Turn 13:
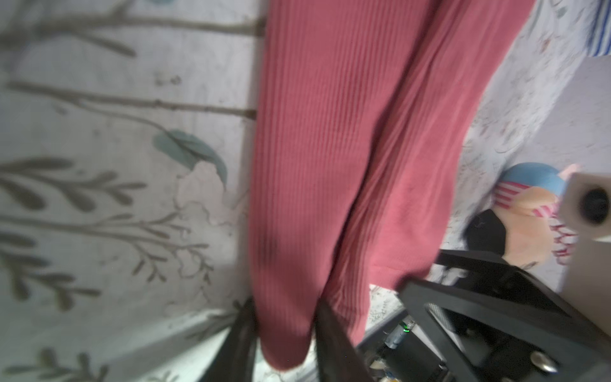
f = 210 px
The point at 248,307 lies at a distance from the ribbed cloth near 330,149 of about 0.065 m.
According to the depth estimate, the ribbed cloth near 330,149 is 0.072 m from the camera.
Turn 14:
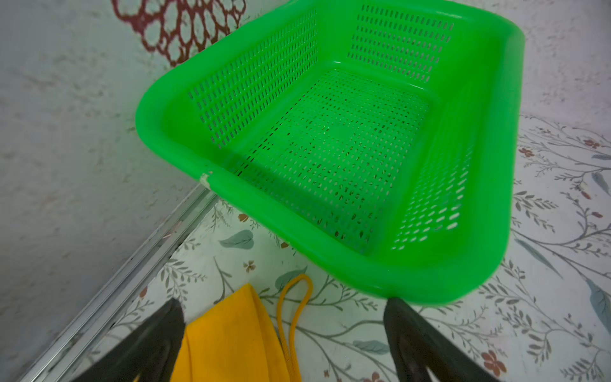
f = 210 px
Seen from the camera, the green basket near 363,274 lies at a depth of 0.097 m.
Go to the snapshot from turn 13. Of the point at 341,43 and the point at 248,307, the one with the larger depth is the point at 248,307.
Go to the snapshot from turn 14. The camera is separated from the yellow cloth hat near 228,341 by 0.151 m.
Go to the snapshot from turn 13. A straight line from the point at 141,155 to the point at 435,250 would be 0.172 m long.
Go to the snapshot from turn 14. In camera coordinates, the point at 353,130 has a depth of 0.283 m.
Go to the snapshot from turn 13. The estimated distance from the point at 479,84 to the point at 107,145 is 0.145 m.
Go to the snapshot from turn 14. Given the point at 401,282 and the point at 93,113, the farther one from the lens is the point at 93,113.
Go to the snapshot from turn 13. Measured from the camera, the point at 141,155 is 0.050 m away.
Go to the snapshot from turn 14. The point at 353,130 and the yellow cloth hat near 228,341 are 0.252 m apart.
